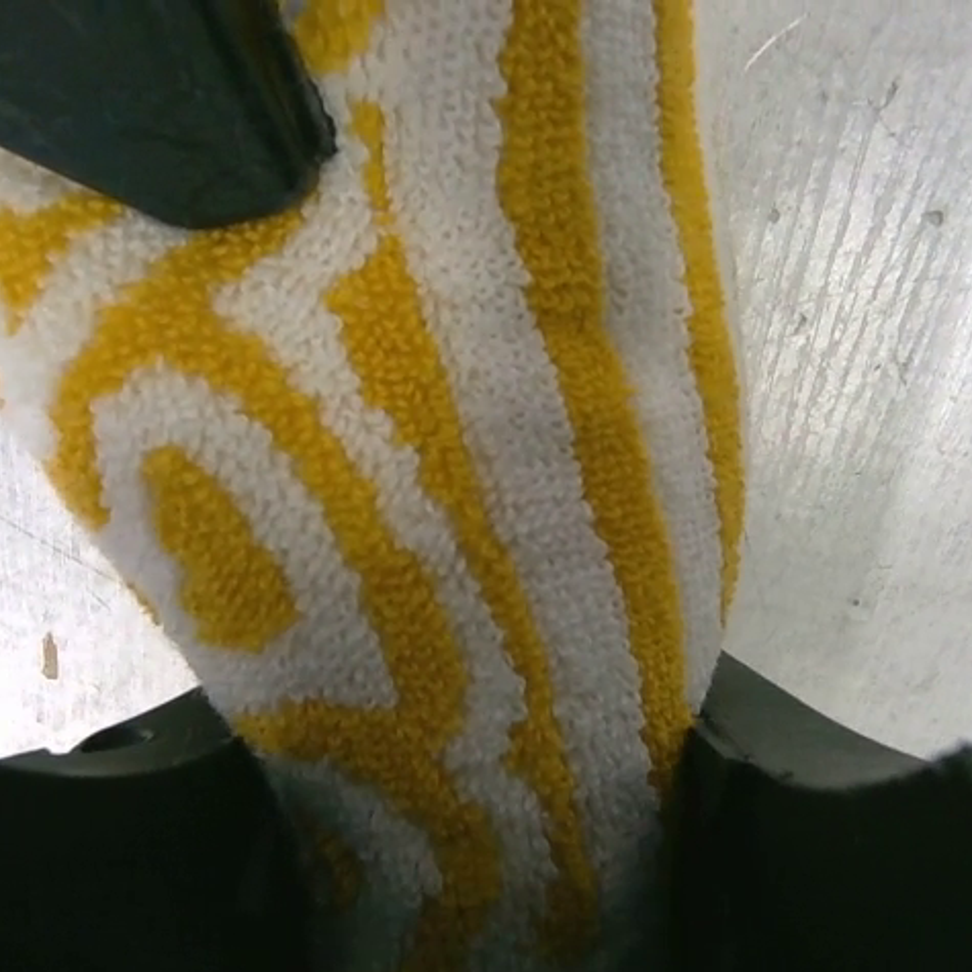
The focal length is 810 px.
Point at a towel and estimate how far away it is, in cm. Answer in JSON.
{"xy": [395, 438], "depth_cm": 6.6}
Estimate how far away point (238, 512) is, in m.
0.07
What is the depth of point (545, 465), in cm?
7.0
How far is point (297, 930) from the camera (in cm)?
8.5
